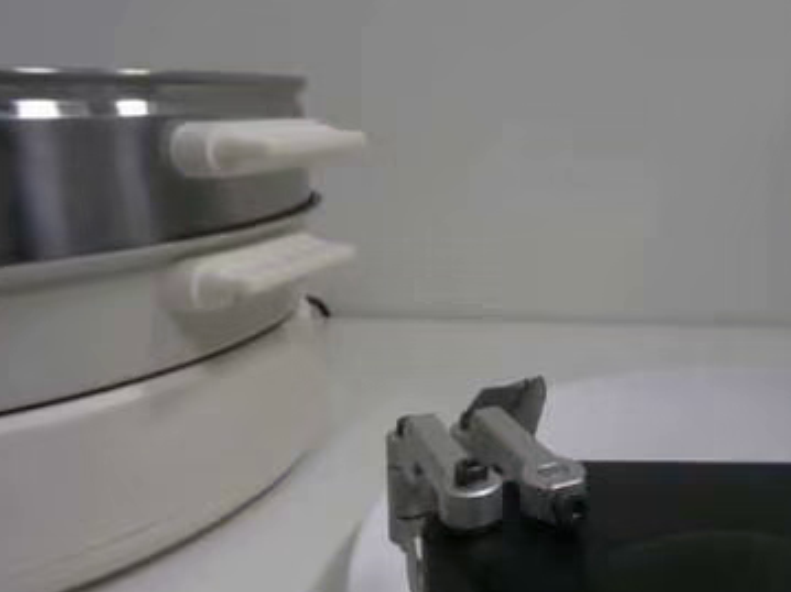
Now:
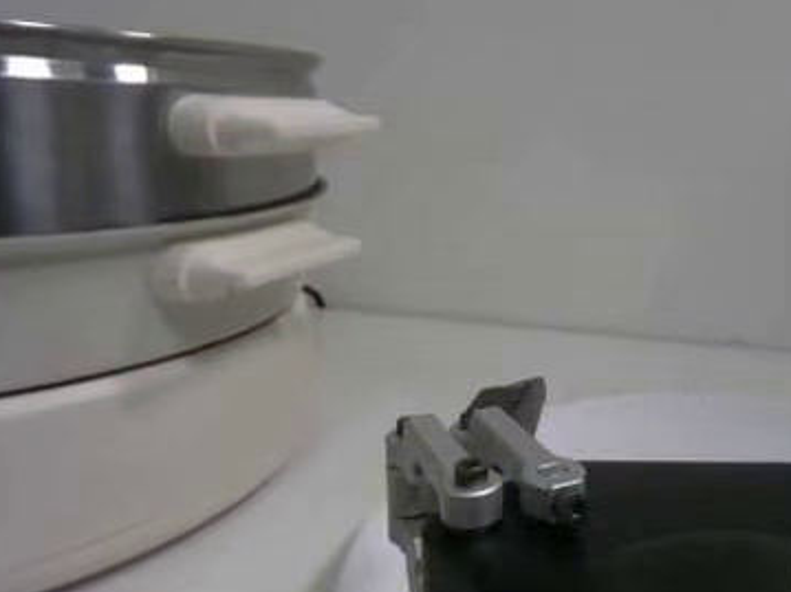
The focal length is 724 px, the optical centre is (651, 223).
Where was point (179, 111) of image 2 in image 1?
[179, 138]
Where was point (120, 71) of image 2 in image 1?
[121, 106]
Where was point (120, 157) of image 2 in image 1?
[126, 184]
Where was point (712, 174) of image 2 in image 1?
[689, 162]
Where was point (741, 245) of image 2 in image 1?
[721, 227]
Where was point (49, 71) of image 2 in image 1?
[57, 111]
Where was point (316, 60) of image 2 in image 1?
[302, 82]
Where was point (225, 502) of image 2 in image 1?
[246, 497]
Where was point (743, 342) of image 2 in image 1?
[730, 320]
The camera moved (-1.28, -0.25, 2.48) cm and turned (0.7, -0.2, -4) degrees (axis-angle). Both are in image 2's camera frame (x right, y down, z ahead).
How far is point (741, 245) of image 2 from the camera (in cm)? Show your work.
In image 1: (721, 227)
Lens distortion: small
With the camera's turn undone = (721, 227) rotated by (-0.7, 0.2, 4) degrees = (723, 241)
Parallax in x = 723 − 741 = -18 px
Pixels from centre = 723 − 651 = 72 px
Depth = (focal length × move right − pixels from centre × move ahead) ÷ parallax = (724 × (-1.28) − 72 × 2.48) ÷ (-18) = (-926.72 − 178.56) ÷ (-18) = -1105.28 ÷ (-18) = 61.4 cm
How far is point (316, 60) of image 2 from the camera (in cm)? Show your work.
In image 1: (302, 82)
Lens distortion: small
With the camera's turn undone = (302, 82) rotated by (-0.7, 0.2, 4) degrees = (316, 68)
Parallax in y = 68 − 60 = 8 px, too small to triangulate
Depth ≈ 36.1 cm
